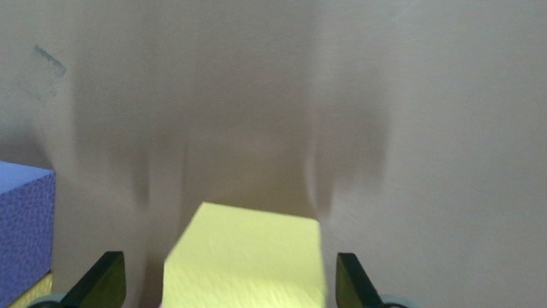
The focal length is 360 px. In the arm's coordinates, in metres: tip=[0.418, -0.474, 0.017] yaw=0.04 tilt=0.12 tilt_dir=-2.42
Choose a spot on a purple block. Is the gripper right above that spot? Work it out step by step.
Purple block: at (0, 236)
Where the gripper would land: (230, 273)
Error right in the image ≈ -0.103 m
Error up in the image ≈ 0.020 m
Image right, in the arm's axes = (cos(yaw), sin(yaw)) = (cos(0.04), sin(0.04)) = (0.999, 0.040)
Image up, in the arm's axes = (-sin(yaw), cos(yaw)) = (-0.040, 0.999)
Move = error right × image right + error up × image up = -0.103 × (0.999, 0.040) + 0.020 × (-0.040, 0.999) = (-0.104, 0.016) m
Target = tip + move = (0.418, -0.474) + (-0.104, 0.016) = (0.314, -0.458) m
Distance to move = √((-0.104)² + 0.016²) = 0.105 m
Lined up (within 0.02 m)? 0.105 ≥ 0.02, so no
